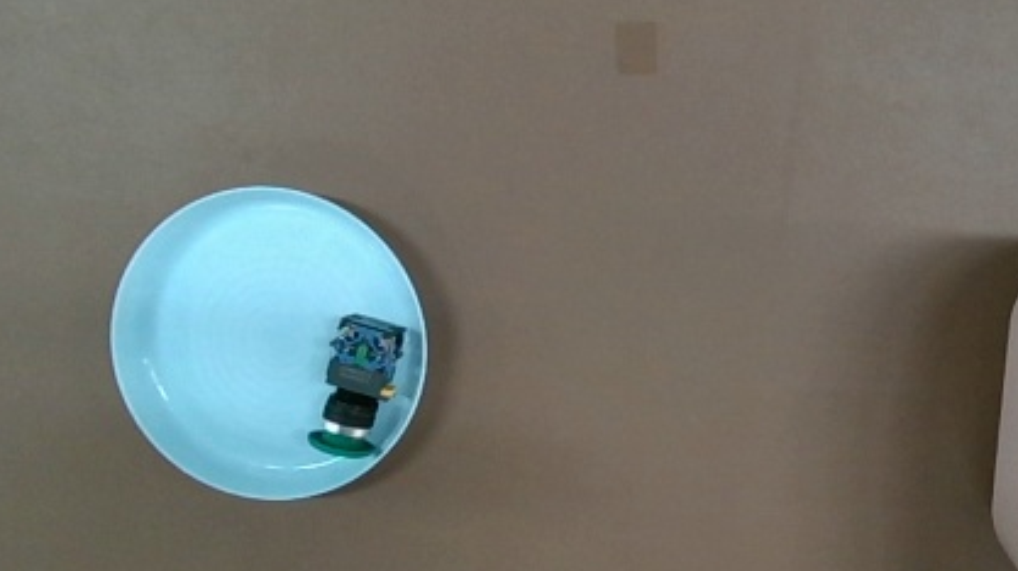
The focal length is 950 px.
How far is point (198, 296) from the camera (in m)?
0.558
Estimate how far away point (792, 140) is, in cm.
54.4
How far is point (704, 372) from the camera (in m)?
0.561
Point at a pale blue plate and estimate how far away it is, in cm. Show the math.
Pixel: (238, 289)
Endpoints: (111, 344), (425, 344)
Span in pixels = 425 - 111 = 314 px
True span ~ 18.4 cm
Distance from the camera = focal length * true span / span in pixels = 950 * 18.4 / 314 = 55.7 cm
